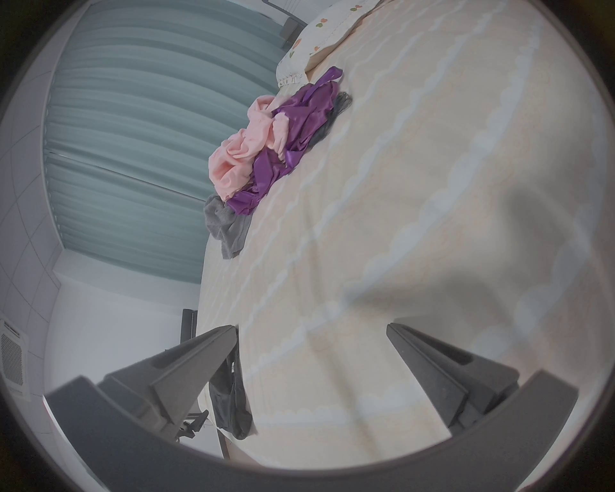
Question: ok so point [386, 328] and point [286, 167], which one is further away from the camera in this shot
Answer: Point [286, 167] is more distant.

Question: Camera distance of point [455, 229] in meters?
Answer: Its depth is about 0.073 metres.

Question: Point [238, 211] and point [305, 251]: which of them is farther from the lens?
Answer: Point [238, 211].

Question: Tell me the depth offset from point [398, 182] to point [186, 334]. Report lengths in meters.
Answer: That's about 1.807 metres.

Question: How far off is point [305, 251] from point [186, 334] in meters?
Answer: ~2.773 metres

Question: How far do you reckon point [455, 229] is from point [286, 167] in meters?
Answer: 0.263 metres

